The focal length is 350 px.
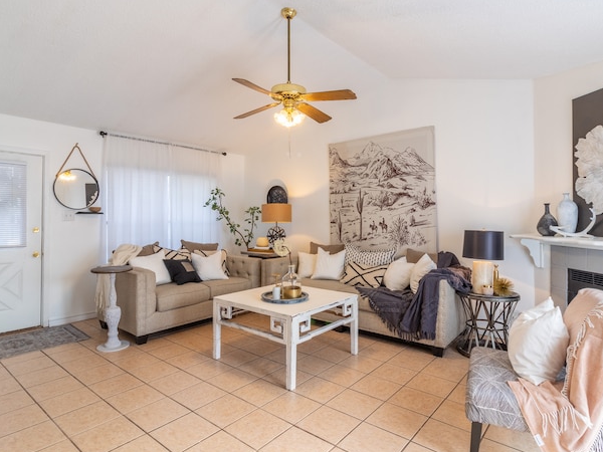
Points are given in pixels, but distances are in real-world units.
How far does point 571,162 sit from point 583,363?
2202mm

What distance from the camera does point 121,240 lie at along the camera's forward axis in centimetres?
450

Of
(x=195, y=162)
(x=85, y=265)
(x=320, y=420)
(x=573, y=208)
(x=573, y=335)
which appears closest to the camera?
(x=573, y=335)

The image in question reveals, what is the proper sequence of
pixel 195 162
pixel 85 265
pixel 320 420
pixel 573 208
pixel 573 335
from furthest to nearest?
1. pixel 195 162
2. pixel 85 265
3. pixel 573 208
4. pixel 320 420
5. pixel 573 335

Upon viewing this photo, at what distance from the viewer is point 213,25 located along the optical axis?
3.01 meters

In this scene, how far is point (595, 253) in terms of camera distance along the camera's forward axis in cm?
285

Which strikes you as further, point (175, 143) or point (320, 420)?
point (175, 143)

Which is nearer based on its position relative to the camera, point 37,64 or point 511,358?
point 511,358

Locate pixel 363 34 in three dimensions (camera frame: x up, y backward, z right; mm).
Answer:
(1644, -3037, 529)

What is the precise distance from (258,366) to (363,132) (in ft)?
10.5

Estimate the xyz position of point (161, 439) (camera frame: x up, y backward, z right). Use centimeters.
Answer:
(-121, -200, -79)

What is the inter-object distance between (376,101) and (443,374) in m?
3.20

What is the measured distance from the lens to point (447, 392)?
2.59 m

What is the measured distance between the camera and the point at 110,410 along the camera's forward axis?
230 cm

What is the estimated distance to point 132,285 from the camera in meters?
3.51

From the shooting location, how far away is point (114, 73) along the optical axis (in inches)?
131

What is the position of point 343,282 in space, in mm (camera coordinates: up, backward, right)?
(-658, -4131, 483)

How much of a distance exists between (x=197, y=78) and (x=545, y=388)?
3832 millimetres

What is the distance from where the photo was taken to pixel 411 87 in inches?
165

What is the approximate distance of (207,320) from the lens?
168 inches

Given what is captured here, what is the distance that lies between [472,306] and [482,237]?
92cm

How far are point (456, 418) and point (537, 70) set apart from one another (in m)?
2.97

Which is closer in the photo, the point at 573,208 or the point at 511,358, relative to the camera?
the point at 511,358
